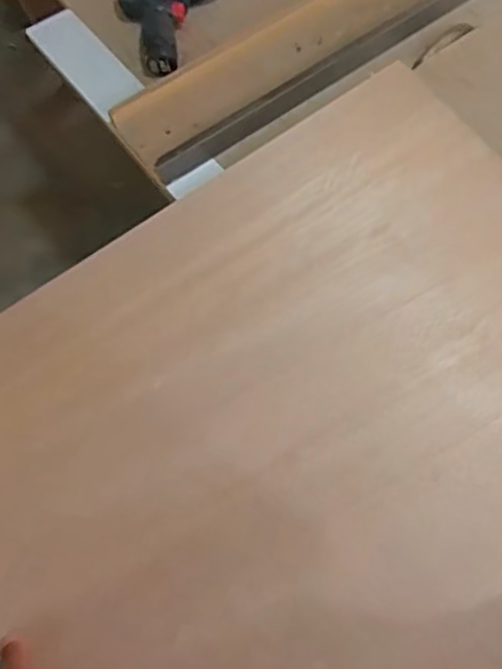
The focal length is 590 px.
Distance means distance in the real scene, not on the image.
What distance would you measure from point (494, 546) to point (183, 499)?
14.19 inches

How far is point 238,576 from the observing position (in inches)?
26.44

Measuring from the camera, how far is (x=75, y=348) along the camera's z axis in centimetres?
80.7

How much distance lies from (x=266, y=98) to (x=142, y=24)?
252 millimetres

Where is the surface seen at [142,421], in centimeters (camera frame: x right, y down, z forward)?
(-12.8, 10.8, 76.2)

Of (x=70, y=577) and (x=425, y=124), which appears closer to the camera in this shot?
(x=70, y=577)

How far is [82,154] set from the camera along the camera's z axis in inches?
77.40

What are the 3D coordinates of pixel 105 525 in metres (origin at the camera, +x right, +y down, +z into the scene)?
(-0.165, 0.225, 0.730)

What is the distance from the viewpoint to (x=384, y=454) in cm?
67.6

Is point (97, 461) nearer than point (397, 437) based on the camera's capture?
No

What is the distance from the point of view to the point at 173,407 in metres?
0.759

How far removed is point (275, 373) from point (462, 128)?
43.3 cm

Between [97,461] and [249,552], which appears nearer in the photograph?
[249,552]

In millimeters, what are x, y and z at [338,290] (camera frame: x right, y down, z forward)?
(116, -57, 758)

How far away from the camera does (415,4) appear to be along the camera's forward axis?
3.071 feet

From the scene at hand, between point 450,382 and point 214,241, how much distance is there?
36.4 cm

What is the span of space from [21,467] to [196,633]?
0.294 metres

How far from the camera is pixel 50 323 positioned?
828 mm

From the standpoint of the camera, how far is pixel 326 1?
95.8cm

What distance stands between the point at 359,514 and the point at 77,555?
0.330 meters

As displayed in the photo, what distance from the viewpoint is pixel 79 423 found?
0.783 metres
